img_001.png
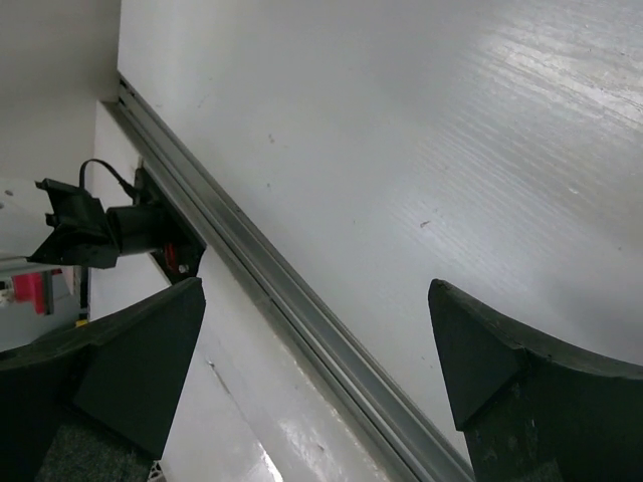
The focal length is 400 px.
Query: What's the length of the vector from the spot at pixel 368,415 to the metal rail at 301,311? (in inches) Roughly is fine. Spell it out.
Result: four inches
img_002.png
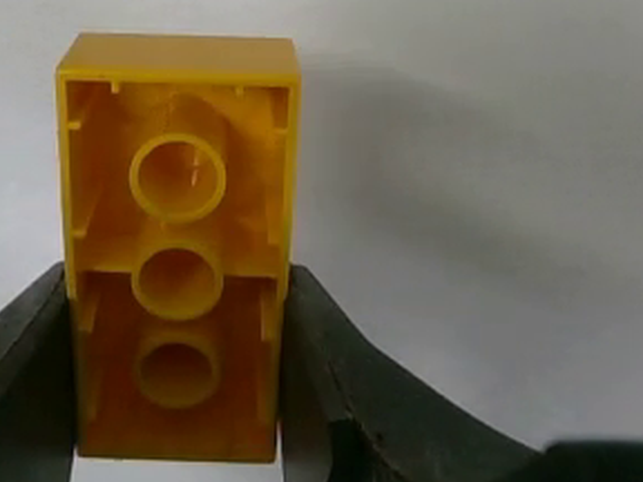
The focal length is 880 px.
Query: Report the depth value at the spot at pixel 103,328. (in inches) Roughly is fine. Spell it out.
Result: five inches
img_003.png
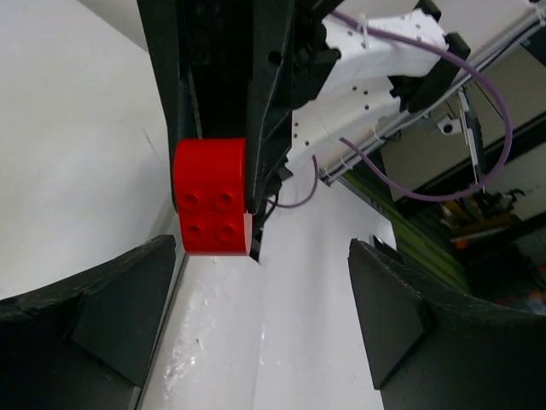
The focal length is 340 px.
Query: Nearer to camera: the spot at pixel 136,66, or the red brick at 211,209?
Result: the red brick at 211,209
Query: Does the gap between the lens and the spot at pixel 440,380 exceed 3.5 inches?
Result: no
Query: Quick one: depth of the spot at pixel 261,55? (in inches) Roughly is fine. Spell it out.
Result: seven inches
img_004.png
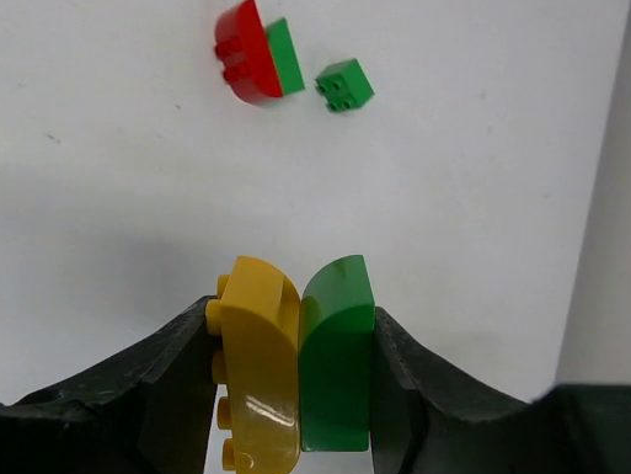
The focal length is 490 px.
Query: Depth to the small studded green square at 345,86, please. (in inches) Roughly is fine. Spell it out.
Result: fourteen inches
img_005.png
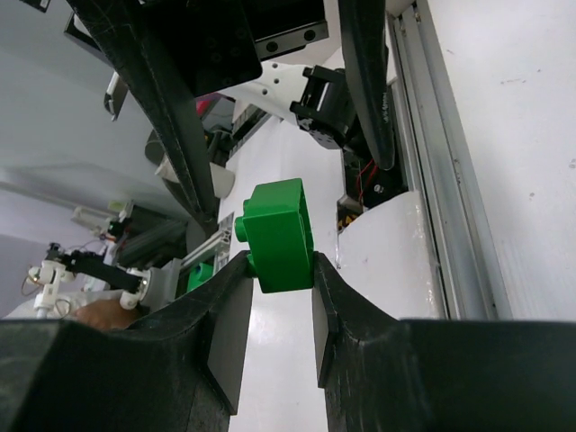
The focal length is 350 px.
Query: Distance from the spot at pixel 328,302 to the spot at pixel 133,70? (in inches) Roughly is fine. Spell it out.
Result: four inches
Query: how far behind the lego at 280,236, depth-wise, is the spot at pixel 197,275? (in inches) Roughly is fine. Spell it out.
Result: thirty-one inches
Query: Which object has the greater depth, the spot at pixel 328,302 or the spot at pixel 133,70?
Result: the spot at pixel 133,70
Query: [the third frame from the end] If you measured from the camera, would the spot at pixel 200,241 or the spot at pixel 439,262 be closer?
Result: the spot at pixel 200,241
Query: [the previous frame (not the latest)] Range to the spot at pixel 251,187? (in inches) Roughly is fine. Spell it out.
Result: fourteen inches
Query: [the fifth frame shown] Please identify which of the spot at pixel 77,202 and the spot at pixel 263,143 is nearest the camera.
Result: the spot at pixel 263,143
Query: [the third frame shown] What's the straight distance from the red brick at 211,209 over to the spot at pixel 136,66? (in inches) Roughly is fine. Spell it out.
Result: twenty-four inches
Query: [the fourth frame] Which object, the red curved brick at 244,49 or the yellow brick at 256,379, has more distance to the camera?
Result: the red curved brick
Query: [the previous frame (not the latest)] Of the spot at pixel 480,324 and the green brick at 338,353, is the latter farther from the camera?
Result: no
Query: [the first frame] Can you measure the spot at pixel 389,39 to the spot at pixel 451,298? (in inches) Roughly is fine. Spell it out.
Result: seven inches
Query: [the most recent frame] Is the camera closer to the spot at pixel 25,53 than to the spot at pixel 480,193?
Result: no
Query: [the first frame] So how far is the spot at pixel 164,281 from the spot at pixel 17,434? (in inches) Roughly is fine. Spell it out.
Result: twenty-one inches
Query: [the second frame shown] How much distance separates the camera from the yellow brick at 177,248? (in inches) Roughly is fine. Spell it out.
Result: five inches
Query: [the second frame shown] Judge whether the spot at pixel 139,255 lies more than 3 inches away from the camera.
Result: yes
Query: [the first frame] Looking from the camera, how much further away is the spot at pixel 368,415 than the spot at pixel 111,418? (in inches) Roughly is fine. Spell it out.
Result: nine inches
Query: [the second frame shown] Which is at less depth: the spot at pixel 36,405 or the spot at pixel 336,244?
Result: the spot at pixel 36,405
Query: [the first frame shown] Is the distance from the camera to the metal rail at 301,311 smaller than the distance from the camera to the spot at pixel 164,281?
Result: yes
